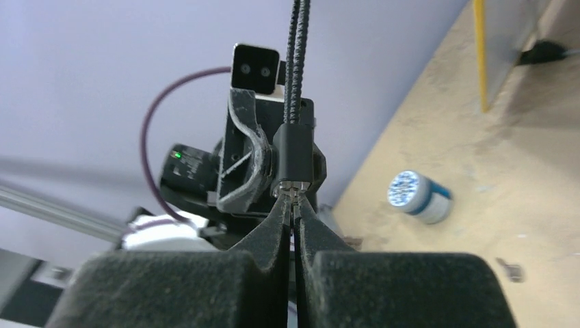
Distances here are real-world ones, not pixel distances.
Query: How far is the spot at (472,70) to the spot at (431,52)?
Result: 7.2 inches
Query: Figure out whether the spot at (44,98) or the spot at (167,262) is nearer the camera.
Result: The spot at (167,262)
Query: Camera distance of the spot at (472,70)?
Result: 20.7 inches
Query: Which one's further back, the spot at (306,184) or the spot at (431,52)?
Result: The spot at (431,52)
Query: the spot at (249,81) or the spot at (214,283) nearer to camera
Result: The spot at (214,283)
